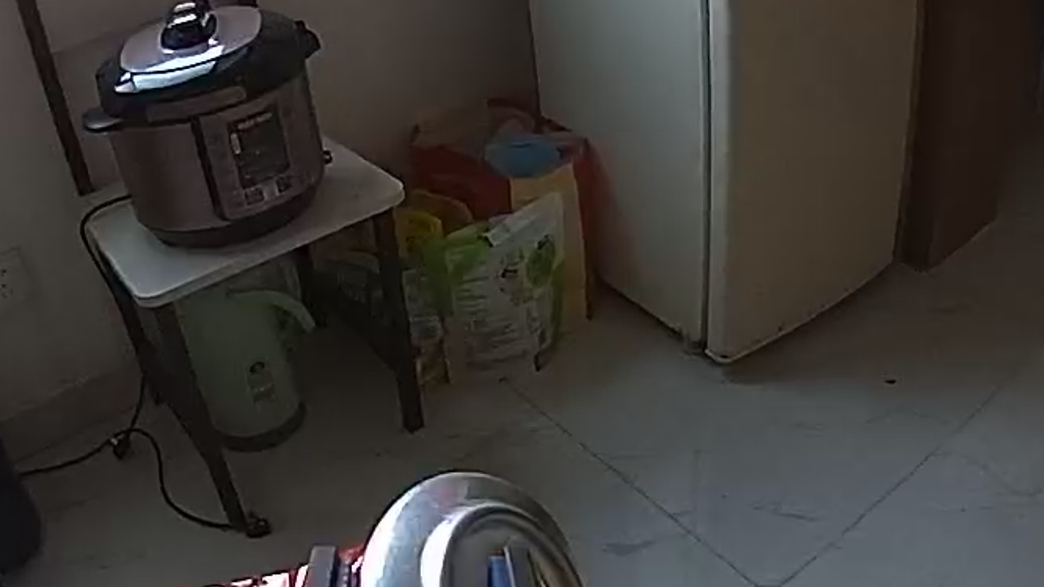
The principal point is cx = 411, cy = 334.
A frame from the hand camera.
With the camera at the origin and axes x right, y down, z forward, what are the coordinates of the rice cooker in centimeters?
(-23.5, -24.2, 110.6)
